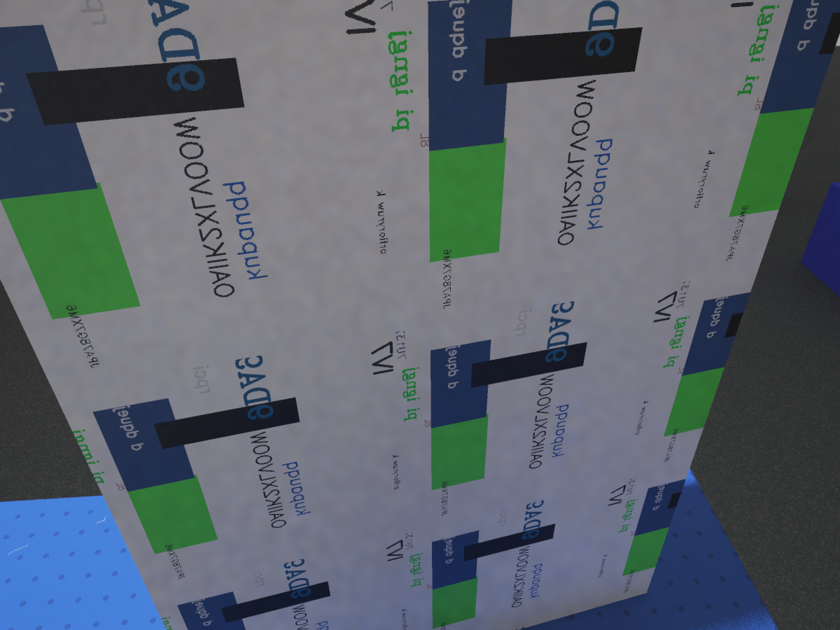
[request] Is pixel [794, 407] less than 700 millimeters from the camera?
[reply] No.
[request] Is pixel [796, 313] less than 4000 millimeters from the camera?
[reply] Yes.
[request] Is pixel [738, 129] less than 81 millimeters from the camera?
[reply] No.
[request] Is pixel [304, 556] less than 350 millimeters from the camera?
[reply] Yes.
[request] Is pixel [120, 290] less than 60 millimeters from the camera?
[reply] No.
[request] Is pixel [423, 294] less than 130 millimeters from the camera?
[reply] No.
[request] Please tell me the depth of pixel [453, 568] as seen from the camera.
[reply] 242 millimeters.
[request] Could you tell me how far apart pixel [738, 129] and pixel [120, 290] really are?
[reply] 160 millimeters.
